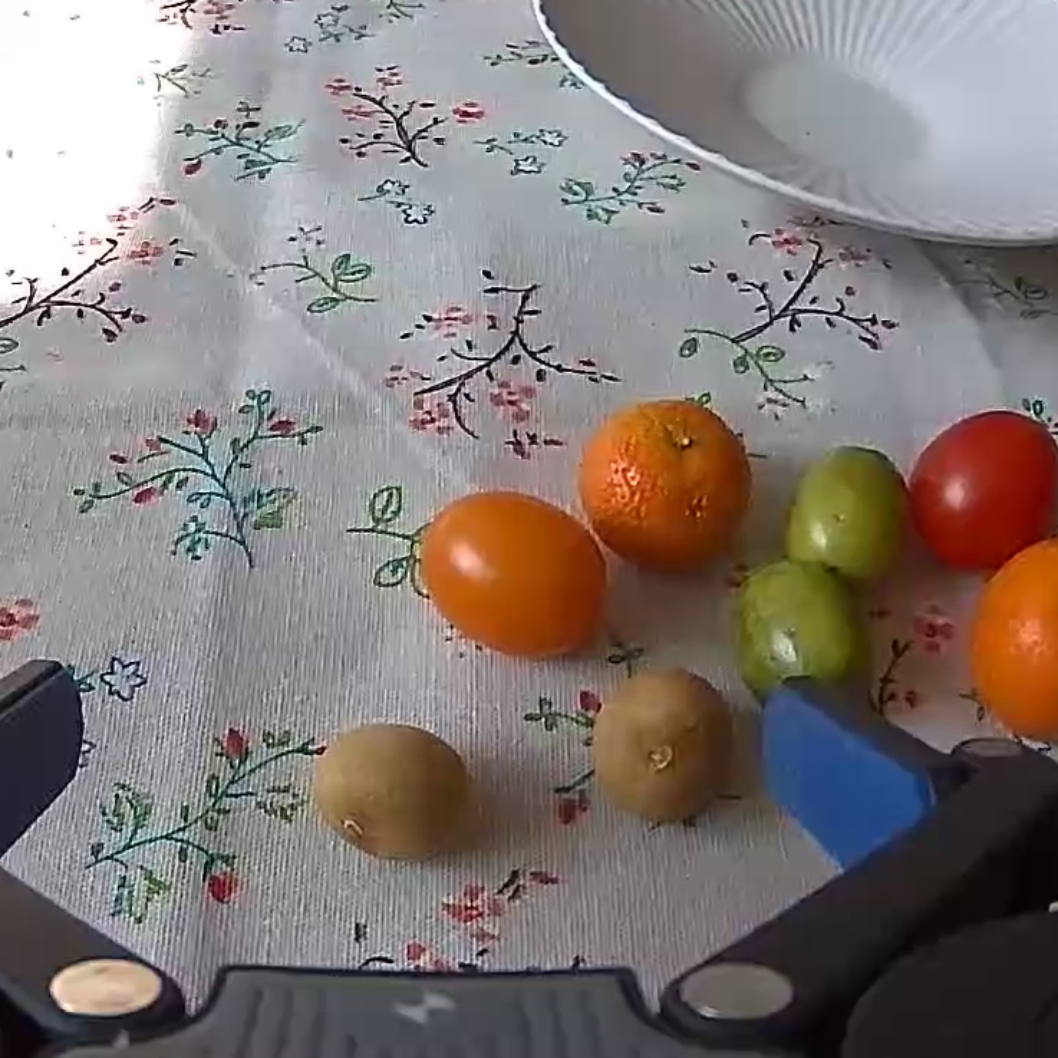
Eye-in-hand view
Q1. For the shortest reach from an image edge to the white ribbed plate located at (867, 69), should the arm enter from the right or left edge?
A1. right

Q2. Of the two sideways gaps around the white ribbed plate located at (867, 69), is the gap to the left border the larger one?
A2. yes

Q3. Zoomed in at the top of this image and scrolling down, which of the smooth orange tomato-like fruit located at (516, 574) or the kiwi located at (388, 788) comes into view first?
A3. the smooth orange tomato-like fruit

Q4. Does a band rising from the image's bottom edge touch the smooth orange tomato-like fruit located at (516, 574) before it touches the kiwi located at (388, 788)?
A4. no

